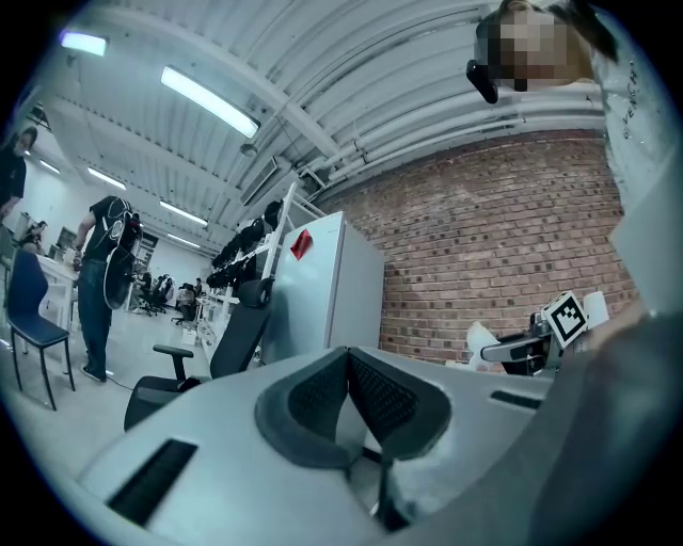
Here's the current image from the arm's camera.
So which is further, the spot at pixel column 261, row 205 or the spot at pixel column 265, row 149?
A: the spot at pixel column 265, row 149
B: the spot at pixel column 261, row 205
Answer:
B
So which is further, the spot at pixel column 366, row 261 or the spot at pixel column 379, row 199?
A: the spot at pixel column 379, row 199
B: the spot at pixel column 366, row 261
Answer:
A
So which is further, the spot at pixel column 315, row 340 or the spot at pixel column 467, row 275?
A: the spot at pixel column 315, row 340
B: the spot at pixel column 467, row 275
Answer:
B
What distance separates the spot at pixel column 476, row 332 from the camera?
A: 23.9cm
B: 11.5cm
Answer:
A
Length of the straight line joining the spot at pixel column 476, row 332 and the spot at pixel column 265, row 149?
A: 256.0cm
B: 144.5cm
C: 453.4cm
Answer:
A
